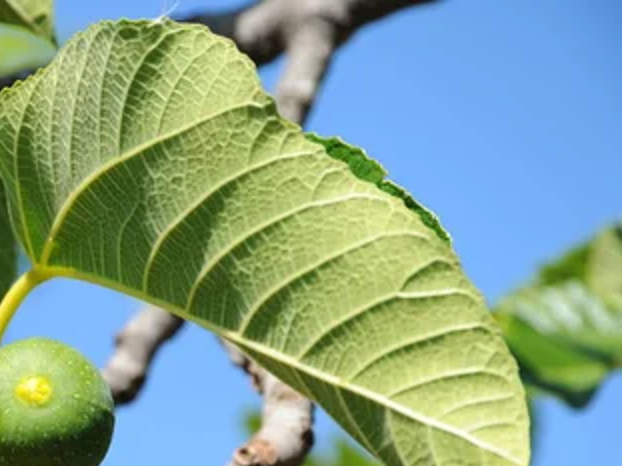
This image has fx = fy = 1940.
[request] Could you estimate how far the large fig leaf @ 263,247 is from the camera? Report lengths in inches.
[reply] About 16.5 inches from the camera.
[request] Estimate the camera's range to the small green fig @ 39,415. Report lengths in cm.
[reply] Somewhere near 40.4 centimeters.
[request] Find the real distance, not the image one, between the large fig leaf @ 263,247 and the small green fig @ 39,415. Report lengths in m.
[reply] They're about 0.062 meters apart.
